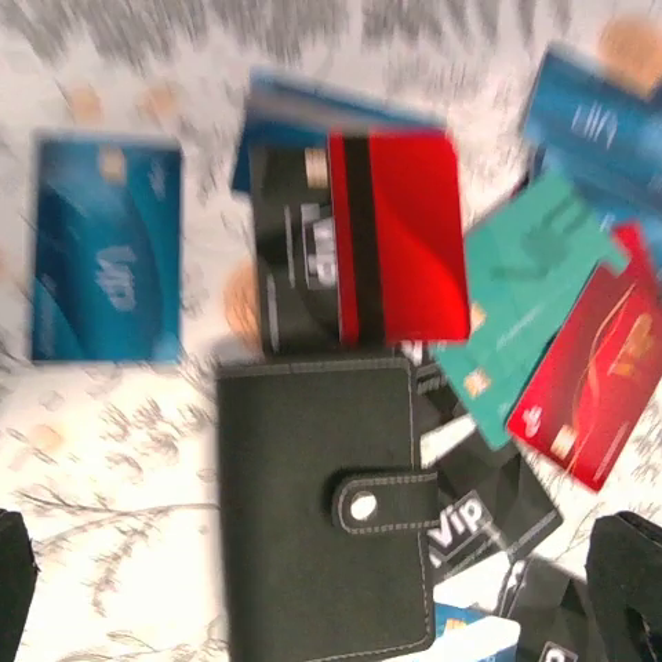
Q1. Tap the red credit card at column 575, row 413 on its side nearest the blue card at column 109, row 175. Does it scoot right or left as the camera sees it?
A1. Right

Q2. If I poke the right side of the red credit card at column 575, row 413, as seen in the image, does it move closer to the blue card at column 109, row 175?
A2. Yes

